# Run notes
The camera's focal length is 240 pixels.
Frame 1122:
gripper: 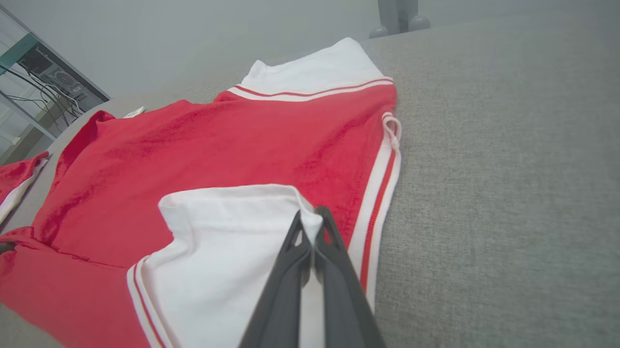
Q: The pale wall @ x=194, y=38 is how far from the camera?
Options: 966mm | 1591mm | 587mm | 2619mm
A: 587mm
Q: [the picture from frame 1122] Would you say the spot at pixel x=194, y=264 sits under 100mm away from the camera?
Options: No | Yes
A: No
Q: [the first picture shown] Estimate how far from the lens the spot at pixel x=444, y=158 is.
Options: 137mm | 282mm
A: 137mm
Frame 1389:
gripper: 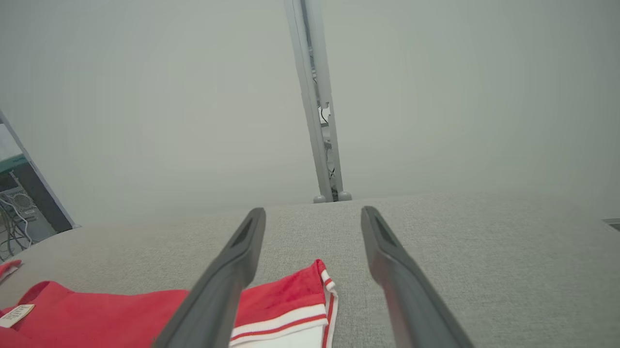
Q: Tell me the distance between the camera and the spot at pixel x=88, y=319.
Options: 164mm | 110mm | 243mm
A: 243mm
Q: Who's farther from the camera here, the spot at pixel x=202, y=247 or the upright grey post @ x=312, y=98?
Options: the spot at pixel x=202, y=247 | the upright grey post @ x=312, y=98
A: the upright grey post @ x=312, y=98
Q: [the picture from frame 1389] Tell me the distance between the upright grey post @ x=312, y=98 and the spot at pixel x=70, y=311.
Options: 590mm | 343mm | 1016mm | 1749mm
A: 590mm
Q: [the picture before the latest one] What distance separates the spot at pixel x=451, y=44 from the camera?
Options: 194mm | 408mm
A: 194mm
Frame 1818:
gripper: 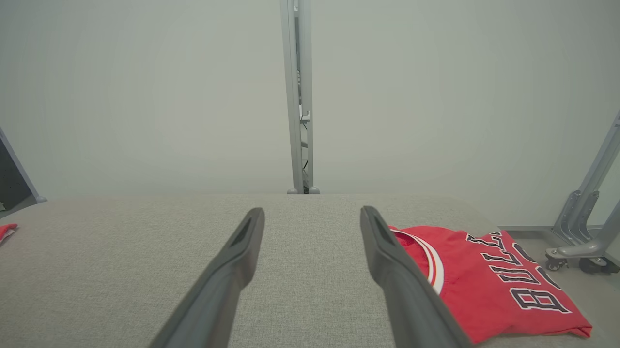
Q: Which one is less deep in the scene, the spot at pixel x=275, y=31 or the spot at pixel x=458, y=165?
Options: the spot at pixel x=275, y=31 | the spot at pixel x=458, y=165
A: the spot at pixel x=275, y=31
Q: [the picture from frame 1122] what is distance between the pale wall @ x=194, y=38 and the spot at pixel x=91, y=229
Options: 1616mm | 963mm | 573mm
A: 573mm
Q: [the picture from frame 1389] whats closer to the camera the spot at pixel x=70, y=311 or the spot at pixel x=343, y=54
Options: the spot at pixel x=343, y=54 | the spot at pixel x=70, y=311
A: the spot at pixel x=70, y=311
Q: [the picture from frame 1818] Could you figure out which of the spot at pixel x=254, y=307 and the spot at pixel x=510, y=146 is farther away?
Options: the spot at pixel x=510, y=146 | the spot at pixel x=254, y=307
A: the spot at pixel x=510, y=146
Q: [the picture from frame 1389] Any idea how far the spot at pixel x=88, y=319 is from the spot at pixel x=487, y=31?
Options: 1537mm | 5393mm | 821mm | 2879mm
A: 821mm
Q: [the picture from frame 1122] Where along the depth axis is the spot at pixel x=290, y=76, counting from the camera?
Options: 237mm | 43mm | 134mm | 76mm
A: 237mm
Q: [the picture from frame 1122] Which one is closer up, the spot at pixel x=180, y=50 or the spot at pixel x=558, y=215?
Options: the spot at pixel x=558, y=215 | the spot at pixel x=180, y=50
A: the spot at pixel x=558, y=215
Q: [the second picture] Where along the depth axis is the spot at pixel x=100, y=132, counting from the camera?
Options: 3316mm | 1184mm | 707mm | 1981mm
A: 707mm
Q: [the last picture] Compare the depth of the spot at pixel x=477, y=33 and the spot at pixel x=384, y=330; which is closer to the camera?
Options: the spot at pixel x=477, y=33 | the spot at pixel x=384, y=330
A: the spot at pixel x=384, y=330
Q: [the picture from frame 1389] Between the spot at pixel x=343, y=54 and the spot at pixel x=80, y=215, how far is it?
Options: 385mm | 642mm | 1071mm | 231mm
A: 1071mm
